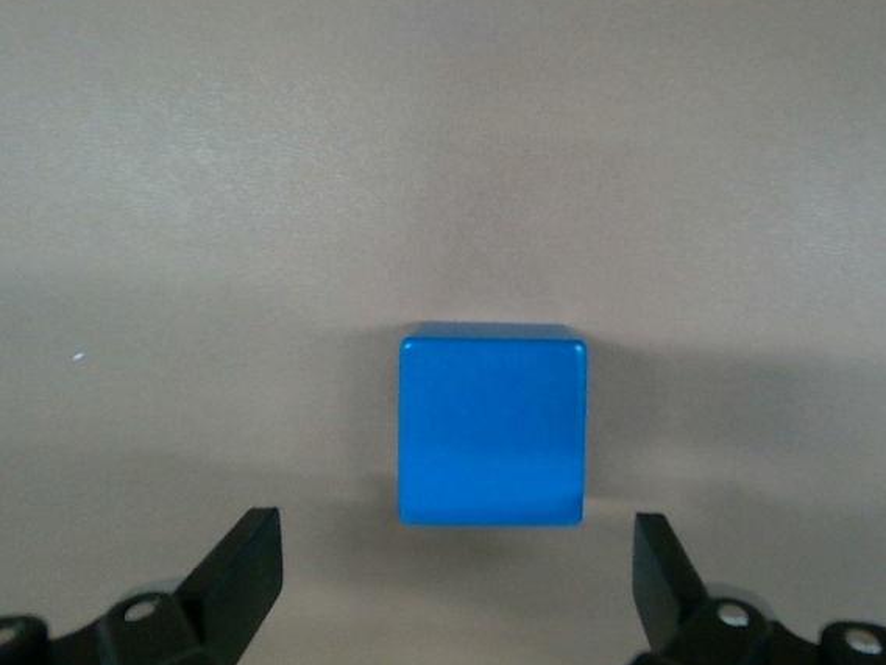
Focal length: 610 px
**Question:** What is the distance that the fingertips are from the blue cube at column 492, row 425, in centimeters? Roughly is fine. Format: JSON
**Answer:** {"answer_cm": 3}

